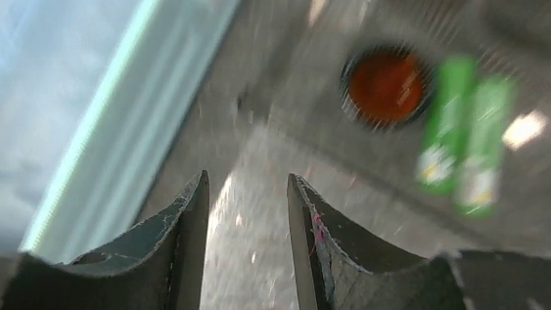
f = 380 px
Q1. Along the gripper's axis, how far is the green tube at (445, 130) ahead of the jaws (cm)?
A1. About 4.4 cm

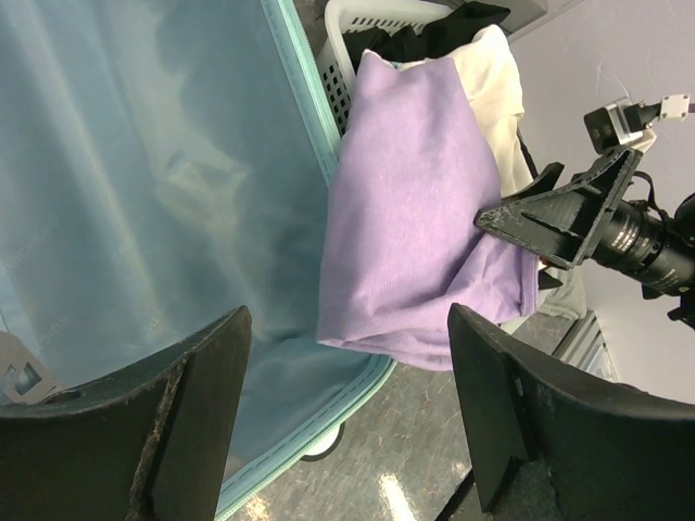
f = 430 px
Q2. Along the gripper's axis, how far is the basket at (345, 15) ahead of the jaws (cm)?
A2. About 31.9 cm

